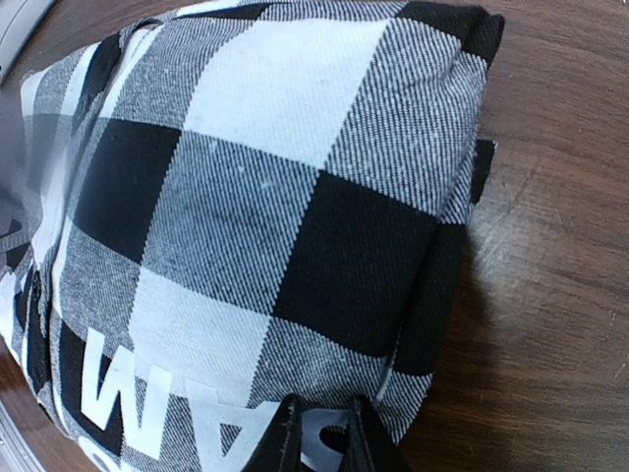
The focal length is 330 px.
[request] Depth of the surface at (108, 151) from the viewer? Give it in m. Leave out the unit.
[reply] 0.084
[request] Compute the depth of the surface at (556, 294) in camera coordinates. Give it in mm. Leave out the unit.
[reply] 80
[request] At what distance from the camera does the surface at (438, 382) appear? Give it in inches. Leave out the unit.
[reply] 3.6
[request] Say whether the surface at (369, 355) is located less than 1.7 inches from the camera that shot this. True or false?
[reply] false
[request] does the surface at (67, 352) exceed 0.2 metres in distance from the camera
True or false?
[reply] false
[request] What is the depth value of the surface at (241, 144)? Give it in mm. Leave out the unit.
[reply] 72
